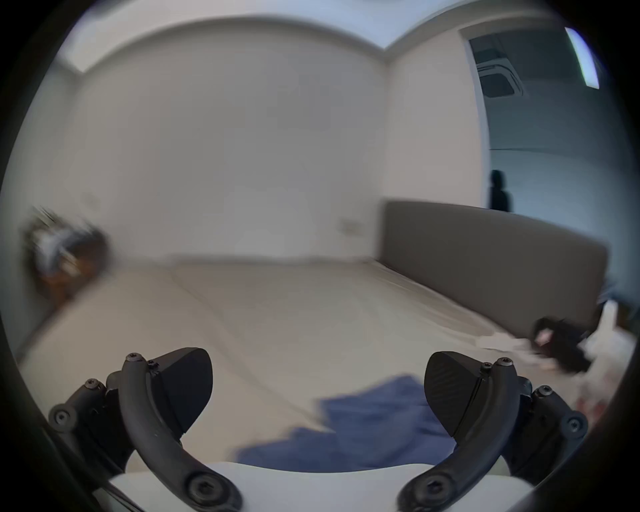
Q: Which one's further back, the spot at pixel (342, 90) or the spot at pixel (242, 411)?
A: The spot at pixel (342, 90).
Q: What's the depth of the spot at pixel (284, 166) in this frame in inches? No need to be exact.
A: 46 inches.
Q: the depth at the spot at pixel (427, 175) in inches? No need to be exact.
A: 40 inches.
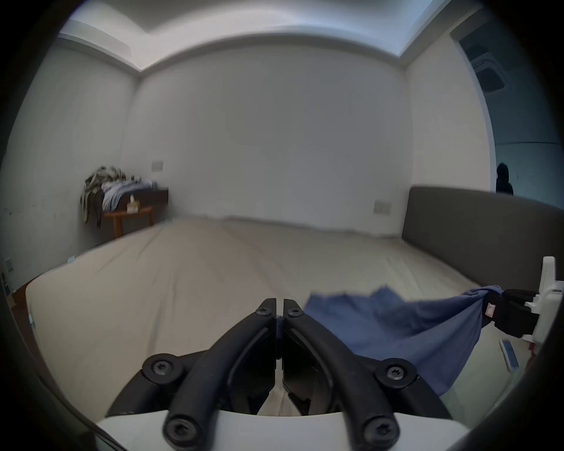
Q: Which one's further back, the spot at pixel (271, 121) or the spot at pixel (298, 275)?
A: The spot at pixel (271, 121).
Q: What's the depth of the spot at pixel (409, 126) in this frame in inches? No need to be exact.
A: 43 inches.
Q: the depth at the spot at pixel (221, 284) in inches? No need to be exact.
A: 19 inches.
